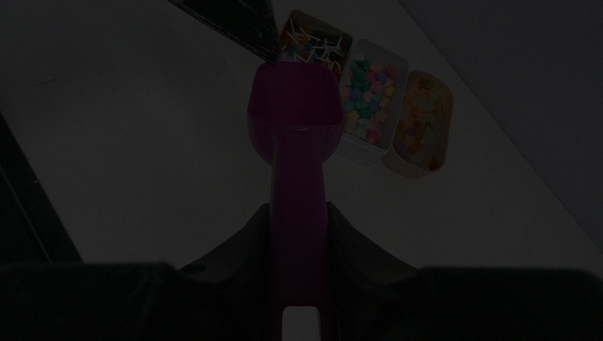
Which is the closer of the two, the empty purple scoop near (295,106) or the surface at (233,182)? The empty purple scoop near (295,106)
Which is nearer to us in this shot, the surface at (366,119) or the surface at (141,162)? The surface at (141,162)
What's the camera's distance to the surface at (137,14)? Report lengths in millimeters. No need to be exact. 480mm
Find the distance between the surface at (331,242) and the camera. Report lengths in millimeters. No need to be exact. 107mm
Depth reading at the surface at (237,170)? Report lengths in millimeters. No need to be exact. 443mm
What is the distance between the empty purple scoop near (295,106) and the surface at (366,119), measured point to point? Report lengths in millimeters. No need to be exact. 311mm
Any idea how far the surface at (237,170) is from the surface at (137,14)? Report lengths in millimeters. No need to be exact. 300mm
